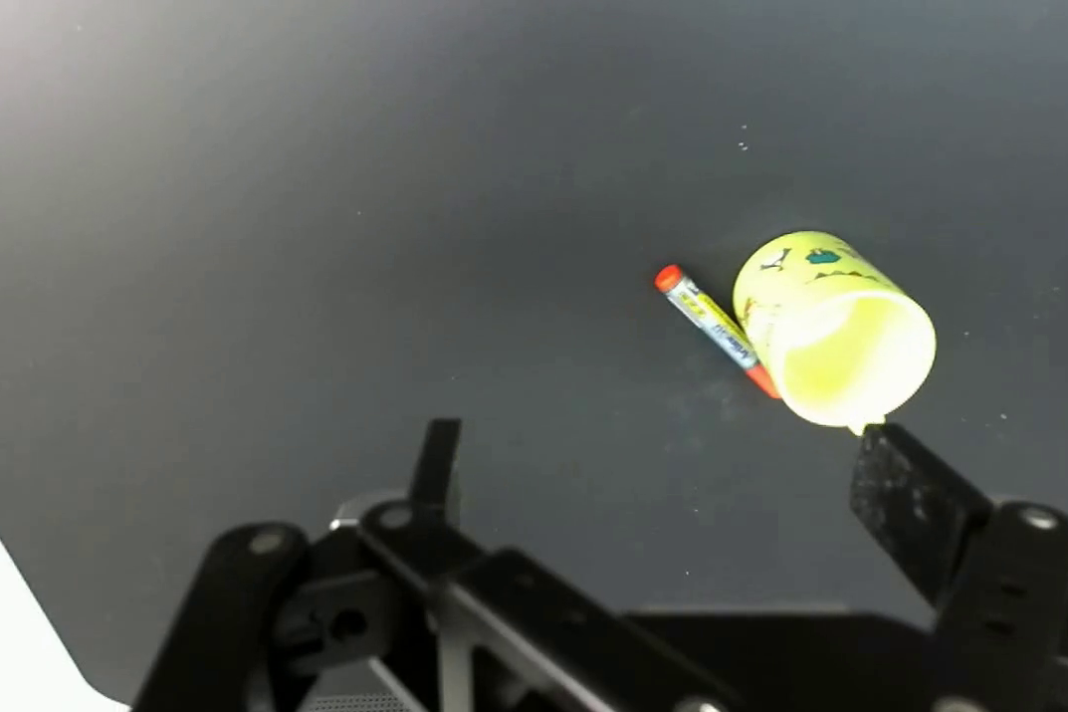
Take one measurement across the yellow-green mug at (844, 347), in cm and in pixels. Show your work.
Actual size ≈ 12.4 cm
Edges: (747, 262), (905, 401)
Size in pixels = sqrt((905 - 747)^2 + (401 - 262)^2) = 210 px
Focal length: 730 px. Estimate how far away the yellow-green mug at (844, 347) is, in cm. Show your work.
Distance = focal length * actual size / size in pixels = 730 * 12.4 / 210 = 43.1 cm
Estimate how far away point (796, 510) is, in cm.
58.4
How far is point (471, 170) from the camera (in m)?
0.44
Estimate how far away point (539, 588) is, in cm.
9.1
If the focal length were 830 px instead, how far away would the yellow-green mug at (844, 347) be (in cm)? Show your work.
Distance = focal length * actual size / size in pixels = 830 * 12.4 / 210 = 49.0 cm
